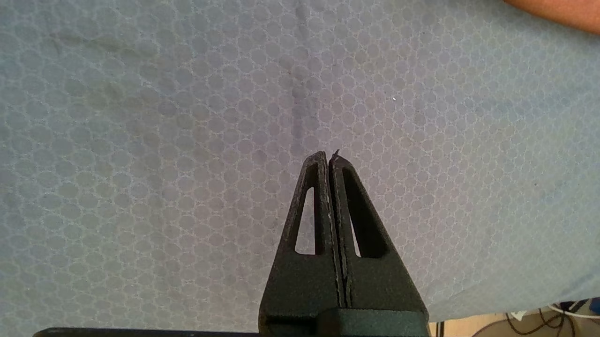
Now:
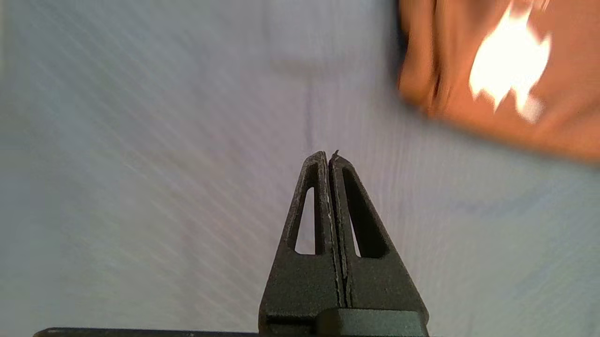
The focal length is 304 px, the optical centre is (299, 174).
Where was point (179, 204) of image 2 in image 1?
[142, 128]
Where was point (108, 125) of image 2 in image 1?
[3, 6]
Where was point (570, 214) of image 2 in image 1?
out of view
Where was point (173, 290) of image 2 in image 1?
[150, 233]
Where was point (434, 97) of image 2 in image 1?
out of view
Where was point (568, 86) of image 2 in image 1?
out of view
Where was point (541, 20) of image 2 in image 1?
out of view
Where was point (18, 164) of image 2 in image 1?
out of view
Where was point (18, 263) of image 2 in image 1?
out of view
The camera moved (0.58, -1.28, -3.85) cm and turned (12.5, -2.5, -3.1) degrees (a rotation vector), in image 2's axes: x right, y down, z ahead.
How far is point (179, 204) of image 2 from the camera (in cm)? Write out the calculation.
In image 1: (142, 128)
Lens distortion: small
Without the rotation = (142, 128) rotated by (-12.5, 2.5, 3.1) degrees = (161, 187)
Shift in x = 161 - 179 = -18 px
Pixels from centre = 161 - 299 = -138 px
Depth = (focal length * move right - pixels from centre * move ahead) / shift = (304 * 0.58 - (-138) * (-3.85)) / (-18) = (176.32 - 531.3) / (-18) = -354.98 / (-18) = 19.7 cm
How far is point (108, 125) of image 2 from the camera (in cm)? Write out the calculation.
In image 1: (3, 6)
Lens distortion: small
Without the rotation = (3, 6) rotated by (-12.5, 2.5, 3.1) degrees = (59, 76)
Shift in x = 59 - 108 = -49 px
Pixels from centre = 59 - 299 = -240 px
Depth = (focal length * move right - pixels from centre * move ahead) / shift = (304 * 0.58 - (-240) * (-3.85)) / (-49) = (176.32 - 924) / (-49) = -747.68 / (-49) = 15.3 cm
